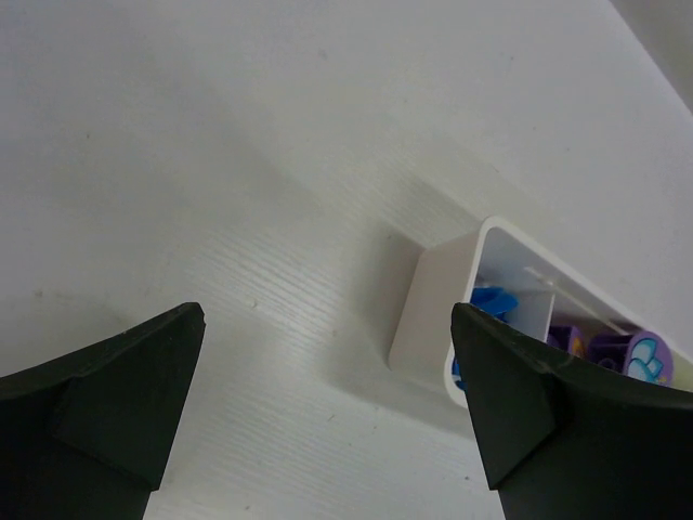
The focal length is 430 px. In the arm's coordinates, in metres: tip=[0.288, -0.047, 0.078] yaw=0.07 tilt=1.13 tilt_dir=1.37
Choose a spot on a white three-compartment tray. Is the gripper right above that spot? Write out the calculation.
White three-compartment tray: at (496, 255)
Spot straight below the gripper: (264, 320)
Gap right in the image ~ 0.125 m
Gap up in the image ~ 0.038 m
Image right, in the arm's axes = (cos(yaw), sin(yaw)) = (cos(0.07), sin(0.07)) = (0.998, 0.070)
Image up, in the arm's axes = (-sin(yaw), cos(yaw)) = (-0.070, 0.998)
Move = gap right * image right + gap up * image up = 0.125 * (0.998, 0.070) + 0.038 * (-0.070, 0.998) = (0.122, 0.047) m
Goal = tip + move = (0.288, -0.047) + (0.122, 0.047) = (0.410, 0.000) m
Length of the move = sqrt(0.122**2 + 0.047**2) = 0.131 m
Lined up (within 0.02 m)? 0.131 >= 0.02, so no
